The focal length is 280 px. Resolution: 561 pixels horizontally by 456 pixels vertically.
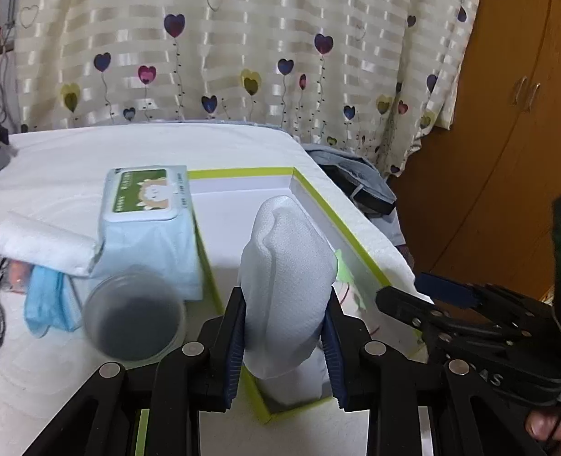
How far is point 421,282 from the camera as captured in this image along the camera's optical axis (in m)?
0.211

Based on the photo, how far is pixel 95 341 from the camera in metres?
0.130

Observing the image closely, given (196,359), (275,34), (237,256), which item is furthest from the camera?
(275,34)

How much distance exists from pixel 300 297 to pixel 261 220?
0.032m

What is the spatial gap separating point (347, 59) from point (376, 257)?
67.1 centimetres

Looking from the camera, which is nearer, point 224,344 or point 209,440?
point 224,344

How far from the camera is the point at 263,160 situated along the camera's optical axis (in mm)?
453

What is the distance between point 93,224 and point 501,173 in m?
1.009

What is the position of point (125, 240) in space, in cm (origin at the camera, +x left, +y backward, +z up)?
(11.5, -18.7, -1.0)

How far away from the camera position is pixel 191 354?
0.075m

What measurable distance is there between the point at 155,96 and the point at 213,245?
0.540 meters

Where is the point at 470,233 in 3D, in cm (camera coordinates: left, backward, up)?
(-65.3, -80.6, -2.1)

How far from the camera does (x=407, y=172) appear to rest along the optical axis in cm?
102.5

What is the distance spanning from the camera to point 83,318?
0.448 feet

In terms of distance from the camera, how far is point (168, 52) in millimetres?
559

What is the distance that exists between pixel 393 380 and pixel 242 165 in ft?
1.312

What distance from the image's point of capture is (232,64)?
62.7 centimetres

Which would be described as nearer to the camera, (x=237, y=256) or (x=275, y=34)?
(x=237, y=256)

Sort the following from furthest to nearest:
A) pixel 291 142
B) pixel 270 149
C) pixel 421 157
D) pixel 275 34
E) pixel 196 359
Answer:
1. pixel 421 157
2. pixel 275 34
3. pixel 291 142
4. pixel 270 149
5. pixel 196 359

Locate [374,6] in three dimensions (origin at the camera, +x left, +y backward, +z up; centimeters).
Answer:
(-27.7, -60.0, 64.8)

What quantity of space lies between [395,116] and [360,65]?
0.781ft

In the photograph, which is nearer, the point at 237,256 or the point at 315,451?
the point at 315,451

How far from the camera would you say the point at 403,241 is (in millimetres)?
808
